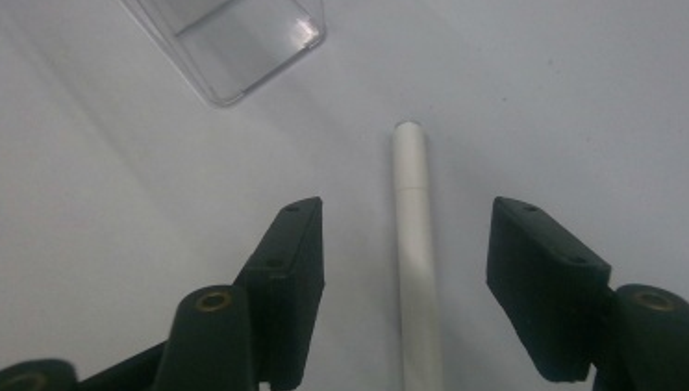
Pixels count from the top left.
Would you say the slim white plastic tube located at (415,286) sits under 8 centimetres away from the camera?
Nope.
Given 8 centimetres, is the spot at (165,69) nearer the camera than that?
Nope.
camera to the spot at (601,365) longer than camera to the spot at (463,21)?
Nope.
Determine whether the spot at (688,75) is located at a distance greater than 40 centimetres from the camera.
Nope.
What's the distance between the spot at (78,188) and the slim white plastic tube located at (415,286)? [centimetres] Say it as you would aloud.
Thirteen centimetres.
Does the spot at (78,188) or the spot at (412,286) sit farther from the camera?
The spot at (78,188).
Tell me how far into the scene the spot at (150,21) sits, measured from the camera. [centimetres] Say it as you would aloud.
Eighteen centimetres.
